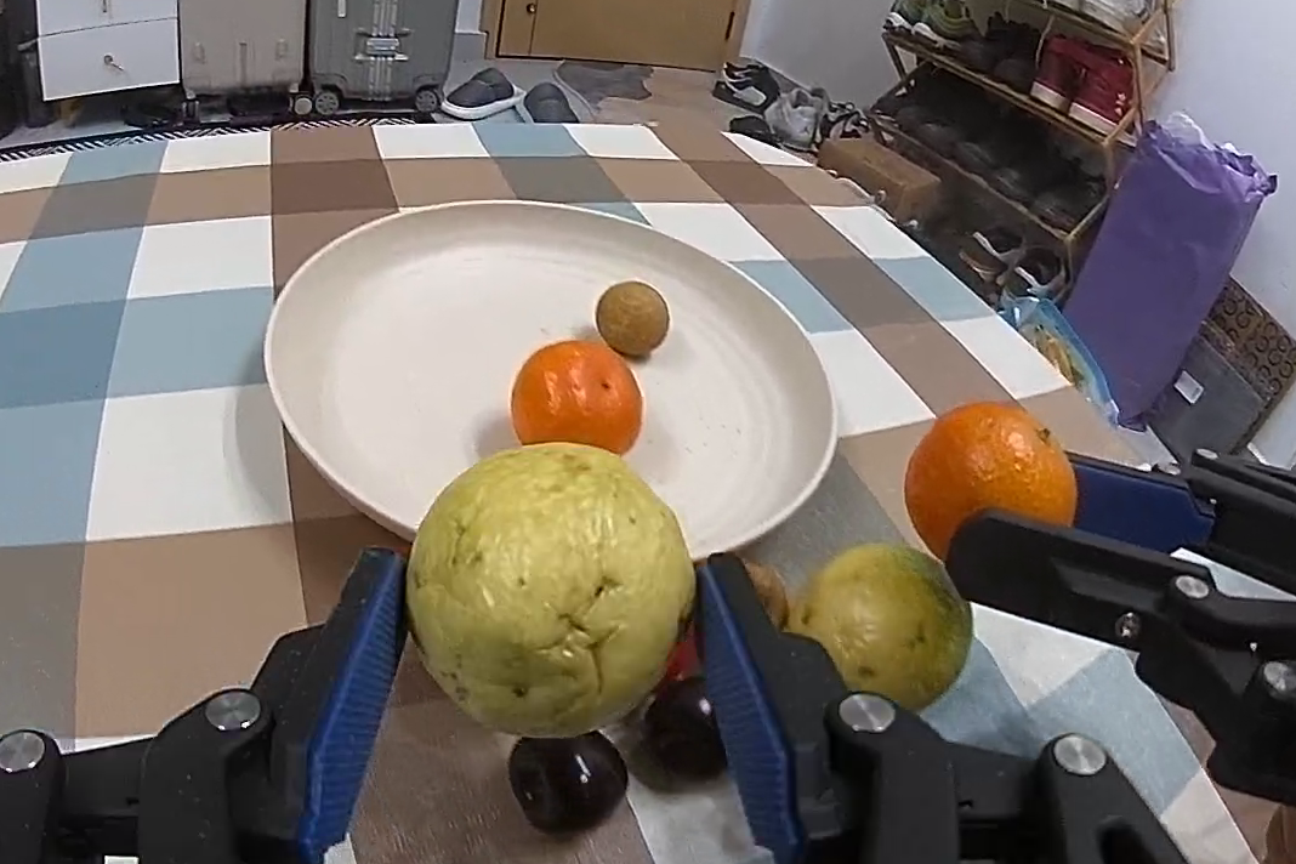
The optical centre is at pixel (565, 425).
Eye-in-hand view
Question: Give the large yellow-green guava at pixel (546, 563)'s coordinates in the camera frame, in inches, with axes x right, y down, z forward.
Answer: (0.0, 1.1, 4.0)

